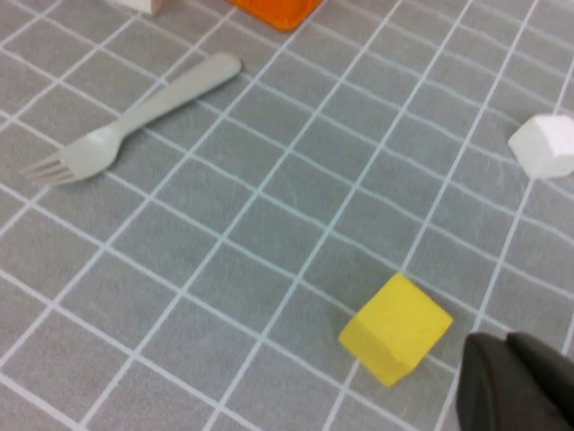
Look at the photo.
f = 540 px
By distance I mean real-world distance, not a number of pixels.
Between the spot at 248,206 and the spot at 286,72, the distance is 11.1 cm.
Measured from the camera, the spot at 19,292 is 25.7 cm away.
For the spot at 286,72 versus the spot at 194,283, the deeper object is the spot at 286,72.
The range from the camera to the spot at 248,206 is 30.1 cm.
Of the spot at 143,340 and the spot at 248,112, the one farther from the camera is the spot at 248,112.
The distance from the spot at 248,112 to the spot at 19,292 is 16.5 cm.
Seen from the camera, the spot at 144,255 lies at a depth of 27.6 cm.
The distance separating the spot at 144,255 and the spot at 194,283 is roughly 2.9 cm.
